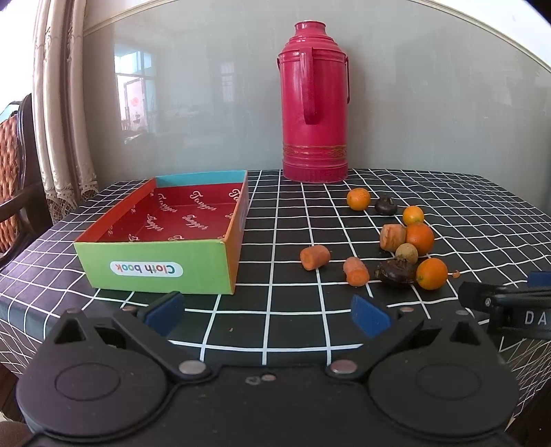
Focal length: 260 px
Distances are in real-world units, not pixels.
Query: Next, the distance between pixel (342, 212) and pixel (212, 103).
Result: 44.8 cm
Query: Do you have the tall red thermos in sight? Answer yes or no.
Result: yes
